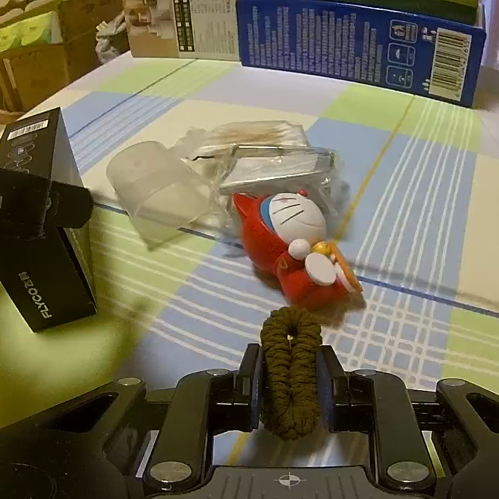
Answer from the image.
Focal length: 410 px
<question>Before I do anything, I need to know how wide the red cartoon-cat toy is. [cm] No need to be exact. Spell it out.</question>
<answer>four centimetres</answer>
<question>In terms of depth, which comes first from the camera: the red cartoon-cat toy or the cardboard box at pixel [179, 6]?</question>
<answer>the red cartoon-cat toy</answer>
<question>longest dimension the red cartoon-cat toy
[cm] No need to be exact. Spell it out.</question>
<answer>six centimetres</answer>
